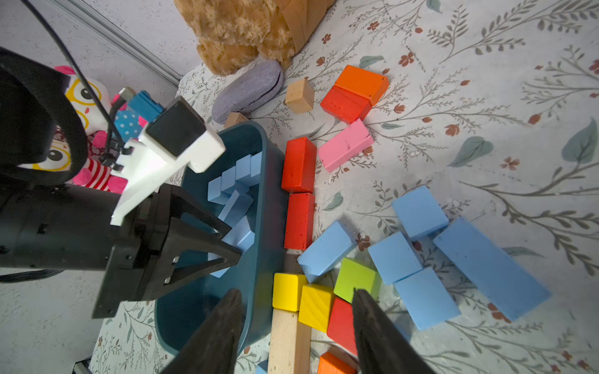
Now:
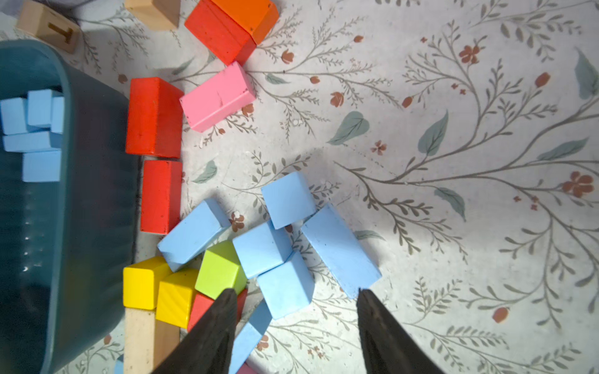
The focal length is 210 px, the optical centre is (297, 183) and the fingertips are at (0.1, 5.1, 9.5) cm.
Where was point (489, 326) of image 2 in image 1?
out of view
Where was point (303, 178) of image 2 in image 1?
[431, 193]
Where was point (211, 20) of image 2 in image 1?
[339, 97]
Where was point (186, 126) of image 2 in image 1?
[318, 169]
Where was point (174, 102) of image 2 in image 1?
[311, 153]
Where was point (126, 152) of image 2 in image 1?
[281, 188]
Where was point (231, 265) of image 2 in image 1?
[368, 270]
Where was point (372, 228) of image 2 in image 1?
[522, 244]
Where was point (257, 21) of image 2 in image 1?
[374, 90]
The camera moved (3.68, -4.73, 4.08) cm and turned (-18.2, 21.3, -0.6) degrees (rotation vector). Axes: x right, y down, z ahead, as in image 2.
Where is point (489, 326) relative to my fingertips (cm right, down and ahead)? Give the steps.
Match in image 1: out of view, so can't triangulate
Estimated depth: about 14.5 cm
Right of the camera: about 13.4 cm
Down from the camera: about 9.3 cm
Offset = (right, down, depth) - fingertips = (13.4, 9.3, 14.5) - (0.1, 5.1, 9.5) = (13.3, 4.2, 5.0) cm
Would closing now pinch that exact spot? no
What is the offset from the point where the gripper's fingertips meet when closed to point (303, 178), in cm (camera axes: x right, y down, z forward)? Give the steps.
Match in image 1: (431, 193)
Lens distortion: small
Corrected for the turn = (431, 193) rotated by (18.2, -21.3, 0.6) degrees = (341, 128)
Disparity in y = 128 - 178 = -50 px
Pixels from centre = 128 - 183 = -55 px
Depth = (focal length * move down - pixels from centre * move ahead) / disparity = (210 * (-4.73) - (-55) * 4.08) / (-50) = (-993.3 - (-224.4)) / (-50) = -768.9 / (-50) = 15.4 cm
Right of the camera = (x - centre x) * depth / focal length = (303 - 297) * 15.4 / 210 = 0.4 cm
Down from the camera = (y - centre y) * depth / focal length = (178 - 183) * 15.4 / 210 = -0.4 cm
Offset = (right, down, depth) - fingertips = (0.4, -0.4, 15.4) - (0.1, 5.1, 9.5) = (0.3, -5.5, 5.9) cm
Would closing now pinch that exact spot? no
